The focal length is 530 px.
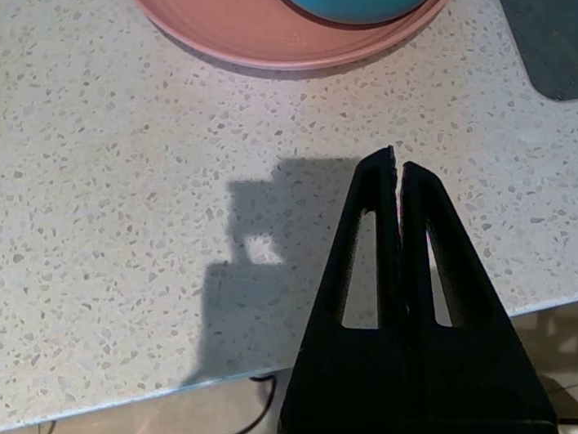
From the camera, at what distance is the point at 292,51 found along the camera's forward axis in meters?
0.281

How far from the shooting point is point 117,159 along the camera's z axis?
0.281 meters

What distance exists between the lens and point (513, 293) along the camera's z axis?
0.244 metres

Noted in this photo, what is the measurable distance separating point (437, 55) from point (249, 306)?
0.164 meters

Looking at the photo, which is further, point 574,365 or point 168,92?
point 574,365

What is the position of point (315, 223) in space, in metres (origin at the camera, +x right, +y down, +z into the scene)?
(0.014, 0.003, 0.263)

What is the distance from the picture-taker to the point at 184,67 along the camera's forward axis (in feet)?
0.954

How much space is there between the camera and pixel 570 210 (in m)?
0.250

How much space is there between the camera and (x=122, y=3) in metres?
0.304

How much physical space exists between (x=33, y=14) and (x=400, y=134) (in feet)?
0.710

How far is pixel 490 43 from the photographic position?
27.6 centimetres

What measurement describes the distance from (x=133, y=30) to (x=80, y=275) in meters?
0.136

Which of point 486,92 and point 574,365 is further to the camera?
point 574,365

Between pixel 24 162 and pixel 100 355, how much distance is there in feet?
0.356

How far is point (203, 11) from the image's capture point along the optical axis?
0.289 meters

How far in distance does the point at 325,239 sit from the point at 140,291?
0.302ft

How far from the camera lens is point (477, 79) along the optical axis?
0.889 feet

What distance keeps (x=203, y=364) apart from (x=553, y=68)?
0.236 meters

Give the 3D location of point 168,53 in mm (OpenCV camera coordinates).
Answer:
(-65, -90, 294)

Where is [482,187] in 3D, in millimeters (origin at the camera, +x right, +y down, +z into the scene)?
(98, -15, 257)

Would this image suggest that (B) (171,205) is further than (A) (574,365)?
No
